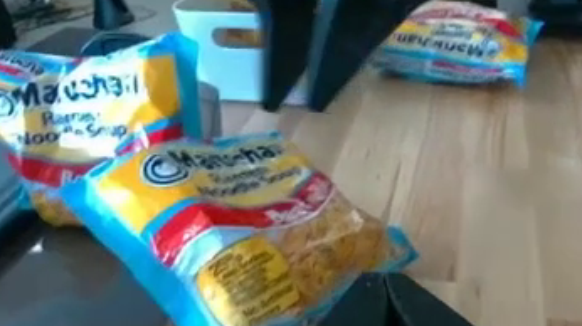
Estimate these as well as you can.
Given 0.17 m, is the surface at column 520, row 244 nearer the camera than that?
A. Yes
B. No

B.

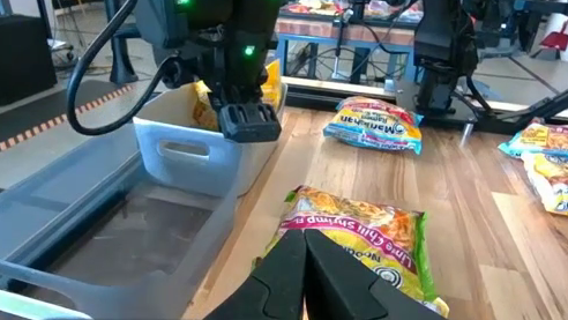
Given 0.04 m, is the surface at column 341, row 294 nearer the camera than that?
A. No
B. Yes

A.

